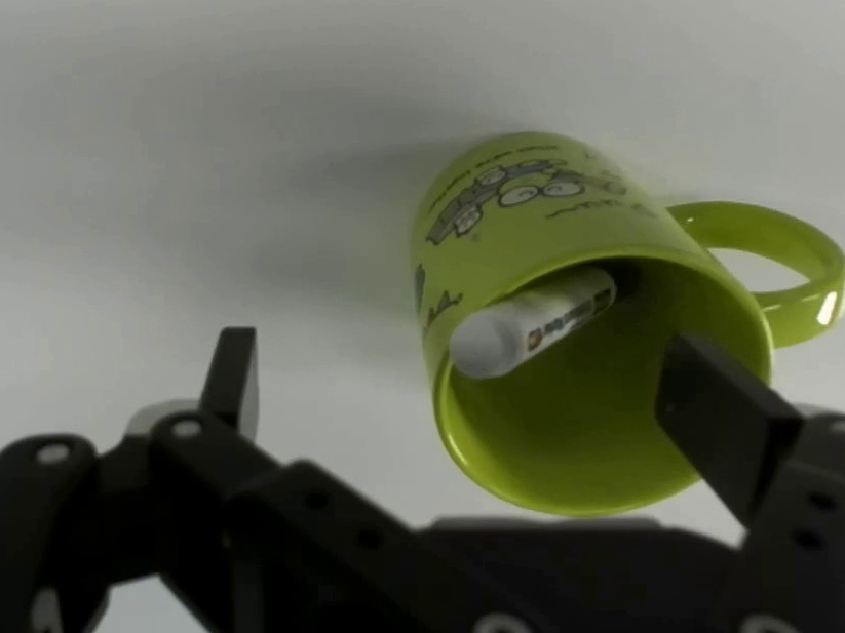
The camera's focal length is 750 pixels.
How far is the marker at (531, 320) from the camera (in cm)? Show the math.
Physical size ≈ 1.5 cm
Opposite edges: (519, 293), (544, 349)
Size in the image = √((544 - 519)² + (349 - 293)²) = 61 px
Distance from the camera = focal length × physical size / size in the image = 750 × 1.5 / 61 = 18.4 cm
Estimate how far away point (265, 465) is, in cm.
10.4
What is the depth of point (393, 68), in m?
0.251
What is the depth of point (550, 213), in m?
0.197
